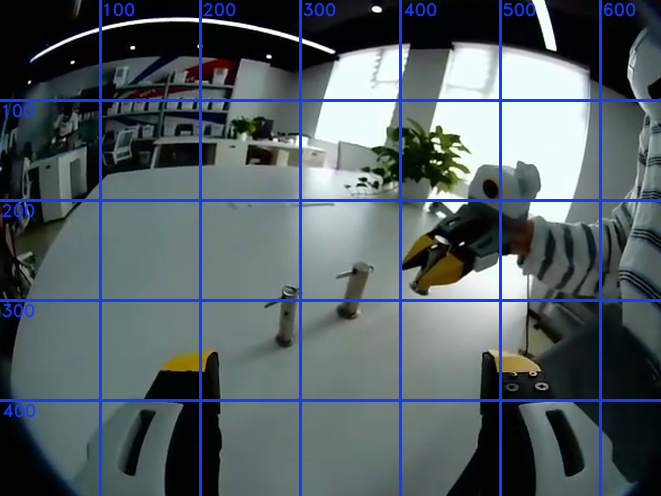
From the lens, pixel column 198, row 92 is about 3.585 metres away.
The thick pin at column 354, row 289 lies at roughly 0.252 metres from the camera.
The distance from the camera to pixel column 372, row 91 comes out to 3.041 metres.
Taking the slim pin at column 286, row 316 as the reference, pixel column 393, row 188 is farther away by 0.865 metres.
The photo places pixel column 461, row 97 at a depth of 2.037 metres.
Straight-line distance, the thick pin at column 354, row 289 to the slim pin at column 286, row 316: 0.086 metres.
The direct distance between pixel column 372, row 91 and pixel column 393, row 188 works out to 2.912 metres.
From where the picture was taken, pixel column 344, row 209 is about 0.653 metres away.
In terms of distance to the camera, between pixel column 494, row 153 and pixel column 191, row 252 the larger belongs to pixel column 494, row 153.
